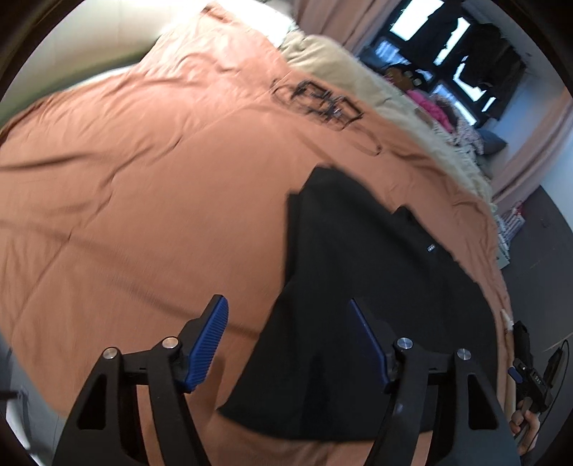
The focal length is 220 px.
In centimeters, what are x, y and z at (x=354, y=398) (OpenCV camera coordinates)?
(5.8, 12.9, 14.6)

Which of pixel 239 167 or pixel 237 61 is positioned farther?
pixel 237 61

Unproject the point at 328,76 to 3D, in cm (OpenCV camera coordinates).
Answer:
(18.1, -68.4, 70.3)

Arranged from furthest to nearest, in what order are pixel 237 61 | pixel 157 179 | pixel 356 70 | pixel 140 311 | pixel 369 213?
pixel 356 70
pixel 237 61
pixel 369 213
pixel 157 179
pixel 140 311

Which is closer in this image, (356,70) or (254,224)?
(254,224)

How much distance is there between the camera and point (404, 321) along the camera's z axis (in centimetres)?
23.1

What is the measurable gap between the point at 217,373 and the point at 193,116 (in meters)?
0.382

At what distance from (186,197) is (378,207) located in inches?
9.47

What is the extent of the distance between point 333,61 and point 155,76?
710 millimetres

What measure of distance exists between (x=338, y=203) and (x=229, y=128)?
0.233 m

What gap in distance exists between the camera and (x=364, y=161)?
0.488 meters

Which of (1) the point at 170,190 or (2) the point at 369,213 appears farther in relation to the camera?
(2) the point at 369,213

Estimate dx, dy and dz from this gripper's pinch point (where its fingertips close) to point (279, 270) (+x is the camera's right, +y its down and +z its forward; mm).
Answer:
(-4, -8, 93)

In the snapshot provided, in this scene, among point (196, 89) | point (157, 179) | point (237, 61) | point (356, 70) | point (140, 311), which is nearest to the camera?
point (140, 311)

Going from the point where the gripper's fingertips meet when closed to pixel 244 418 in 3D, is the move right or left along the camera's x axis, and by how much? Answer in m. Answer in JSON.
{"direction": "left", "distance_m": 0.029}

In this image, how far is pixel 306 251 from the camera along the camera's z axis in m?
0.208

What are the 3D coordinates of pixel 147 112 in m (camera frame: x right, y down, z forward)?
(-0.237, -0.229, 0.280)

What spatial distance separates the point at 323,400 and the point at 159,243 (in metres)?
0.195

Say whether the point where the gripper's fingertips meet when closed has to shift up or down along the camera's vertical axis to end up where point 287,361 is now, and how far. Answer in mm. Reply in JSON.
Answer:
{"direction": "down", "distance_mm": 55}

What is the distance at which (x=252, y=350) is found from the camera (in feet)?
0.551

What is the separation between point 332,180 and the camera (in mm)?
268

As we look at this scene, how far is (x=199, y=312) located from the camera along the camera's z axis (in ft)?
0.547

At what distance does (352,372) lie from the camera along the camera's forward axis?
158 millimetres

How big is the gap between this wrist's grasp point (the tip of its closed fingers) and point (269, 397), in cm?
7.8

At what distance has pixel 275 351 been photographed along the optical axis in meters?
0.158

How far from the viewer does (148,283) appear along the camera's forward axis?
16.0cm

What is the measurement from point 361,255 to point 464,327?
0.941 feet
